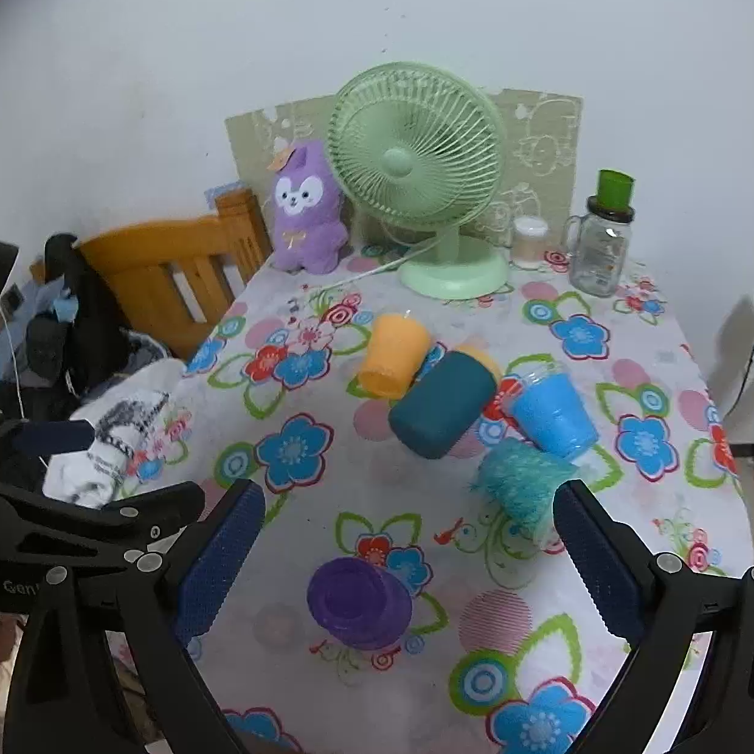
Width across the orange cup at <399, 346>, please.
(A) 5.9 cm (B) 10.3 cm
A

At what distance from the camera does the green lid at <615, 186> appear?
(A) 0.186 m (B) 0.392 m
B

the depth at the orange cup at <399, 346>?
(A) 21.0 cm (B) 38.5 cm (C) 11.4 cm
B

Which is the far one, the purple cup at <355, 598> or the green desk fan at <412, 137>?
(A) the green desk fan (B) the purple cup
A

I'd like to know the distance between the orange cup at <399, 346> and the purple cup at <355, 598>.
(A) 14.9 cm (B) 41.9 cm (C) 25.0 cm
C

